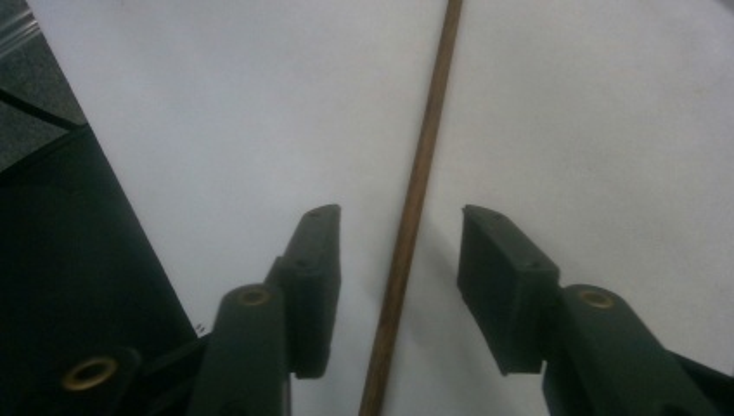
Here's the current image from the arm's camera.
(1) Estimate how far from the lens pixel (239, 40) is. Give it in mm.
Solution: 149 millimetres
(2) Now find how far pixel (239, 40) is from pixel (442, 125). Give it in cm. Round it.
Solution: 9 centimetres
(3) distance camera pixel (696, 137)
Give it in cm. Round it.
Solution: 13 centimetres
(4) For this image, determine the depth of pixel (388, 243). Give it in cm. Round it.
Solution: 13 centimetres
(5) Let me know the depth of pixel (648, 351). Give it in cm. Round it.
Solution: 6 centimetres
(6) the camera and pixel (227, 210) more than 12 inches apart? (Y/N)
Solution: N
